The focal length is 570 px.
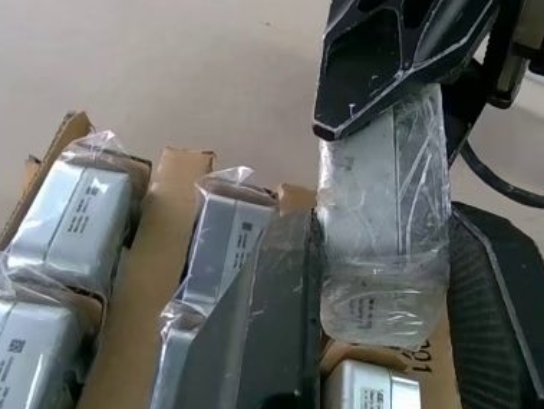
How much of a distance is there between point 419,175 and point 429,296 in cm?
2.0

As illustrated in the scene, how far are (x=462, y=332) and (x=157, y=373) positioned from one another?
3.22 inches

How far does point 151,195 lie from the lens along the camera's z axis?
0.187m

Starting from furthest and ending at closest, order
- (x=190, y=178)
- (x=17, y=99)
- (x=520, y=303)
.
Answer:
1. (x=17, y=99)
2. (x=190, y=178)
3. (x=520, y=303)

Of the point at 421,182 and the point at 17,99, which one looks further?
the point at 17,99

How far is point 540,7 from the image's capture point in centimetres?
13.1

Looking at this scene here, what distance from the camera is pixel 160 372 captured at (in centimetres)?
13.9

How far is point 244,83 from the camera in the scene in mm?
274

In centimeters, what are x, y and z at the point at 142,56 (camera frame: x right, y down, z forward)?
(-6.0, -6.9, 26.9)

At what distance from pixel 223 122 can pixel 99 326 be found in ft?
0.408

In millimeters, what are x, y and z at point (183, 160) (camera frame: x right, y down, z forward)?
(-30, -15, 198)

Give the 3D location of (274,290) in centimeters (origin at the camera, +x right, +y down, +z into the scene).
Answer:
(0.1, 1.1, 7.2)

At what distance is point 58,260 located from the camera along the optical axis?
0.150 metres

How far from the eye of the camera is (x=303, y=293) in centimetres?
7.1

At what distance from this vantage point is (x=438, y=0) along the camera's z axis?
0.293 ft

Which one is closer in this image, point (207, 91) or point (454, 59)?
point (454, 59)

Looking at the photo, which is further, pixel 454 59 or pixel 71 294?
pixel 71 294

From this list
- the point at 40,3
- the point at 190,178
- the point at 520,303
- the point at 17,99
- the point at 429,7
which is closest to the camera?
the point at 520,303

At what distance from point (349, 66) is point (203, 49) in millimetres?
201

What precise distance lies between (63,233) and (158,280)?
29 mm

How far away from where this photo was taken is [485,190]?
0.271 metres

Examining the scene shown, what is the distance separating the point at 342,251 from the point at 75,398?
0.293 ft

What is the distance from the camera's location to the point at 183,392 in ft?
0.210
